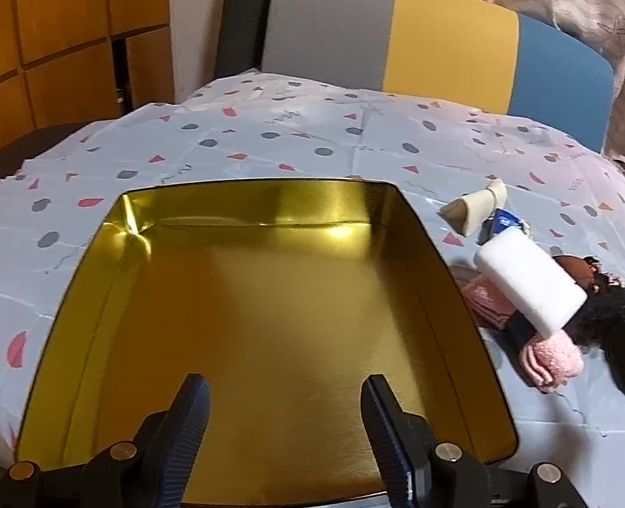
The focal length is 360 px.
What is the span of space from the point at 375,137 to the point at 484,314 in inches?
15.57

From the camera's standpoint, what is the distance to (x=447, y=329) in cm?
24.7

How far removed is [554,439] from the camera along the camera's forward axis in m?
0.203

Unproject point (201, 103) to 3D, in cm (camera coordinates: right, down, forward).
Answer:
(-23.9, -34.1, 72.6)

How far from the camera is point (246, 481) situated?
17.5 centimetres

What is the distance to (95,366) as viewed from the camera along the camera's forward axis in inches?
8.71

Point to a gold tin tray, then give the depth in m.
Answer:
(153, 287), 0.286 m

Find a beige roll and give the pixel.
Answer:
(474, 208)

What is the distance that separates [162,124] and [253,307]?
1.546 feet

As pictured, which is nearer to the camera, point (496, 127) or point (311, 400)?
point (311, 400)

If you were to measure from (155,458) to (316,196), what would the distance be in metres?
0.307

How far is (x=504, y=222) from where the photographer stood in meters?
0.378

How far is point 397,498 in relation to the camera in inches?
2.69

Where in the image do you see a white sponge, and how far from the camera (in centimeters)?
(530,290), 24.7 centimeters

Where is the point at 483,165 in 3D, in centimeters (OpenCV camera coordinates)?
(31.5, -16.7, 59.4)

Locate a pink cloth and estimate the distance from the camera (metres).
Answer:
[550,360], 0.229 metres

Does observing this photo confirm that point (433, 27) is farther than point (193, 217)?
Yes

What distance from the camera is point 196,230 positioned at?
0.348 m

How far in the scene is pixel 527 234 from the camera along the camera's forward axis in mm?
370

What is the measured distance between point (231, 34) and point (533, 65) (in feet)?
3.168

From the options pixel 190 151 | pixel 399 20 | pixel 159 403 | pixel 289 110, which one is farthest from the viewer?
pixel 399 20
